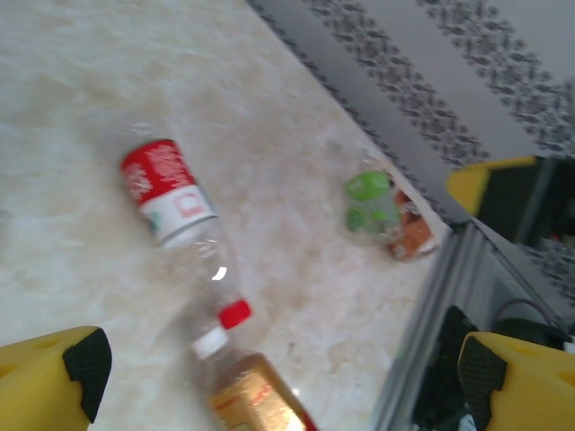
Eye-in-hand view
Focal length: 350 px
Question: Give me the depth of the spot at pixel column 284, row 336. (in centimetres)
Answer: 39.4

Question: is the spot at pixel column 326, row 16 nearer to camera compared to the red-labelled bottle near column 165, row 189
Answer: no

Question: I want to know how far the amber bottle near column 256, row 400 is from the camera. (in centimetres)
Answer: 28.8

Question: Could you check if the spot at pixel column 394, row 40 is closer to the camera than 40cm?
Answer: no

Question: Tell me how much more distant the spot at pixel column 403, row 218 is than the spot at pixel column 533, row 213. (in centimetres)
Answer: 26.7

